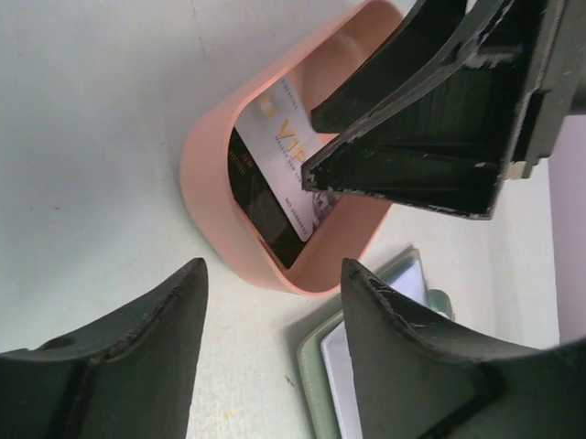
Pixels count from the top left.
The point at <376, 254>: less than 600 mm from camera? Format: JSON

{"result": true}

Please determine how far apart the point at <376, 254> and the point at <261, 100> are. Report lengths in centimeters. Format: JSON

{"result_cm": 14.3}

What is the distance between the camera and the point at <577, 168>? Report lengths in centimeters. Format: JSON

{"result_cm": 68.4}

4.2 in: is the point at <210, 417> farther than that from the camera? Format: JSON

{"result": true}

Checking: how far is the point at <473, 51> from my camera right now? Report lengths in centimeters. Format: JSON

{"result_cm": 13.3}

